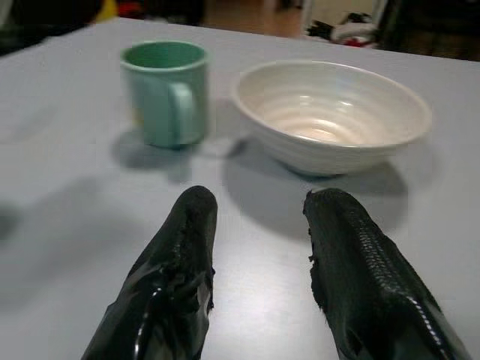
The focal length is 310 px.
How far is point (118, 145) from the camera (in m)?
0.30
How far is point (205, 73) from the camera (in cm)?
27.8
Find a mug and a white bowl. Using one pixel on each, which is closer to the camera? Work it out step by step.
Mug: pixel (163, 91), depth ≈ 25.4 cm
White bowl: pixel (331, 112), depth ≈ 31.5 cm
Comparison: 25.4 < 31.5
Answer: mug
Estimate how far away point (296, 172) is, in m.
0.28
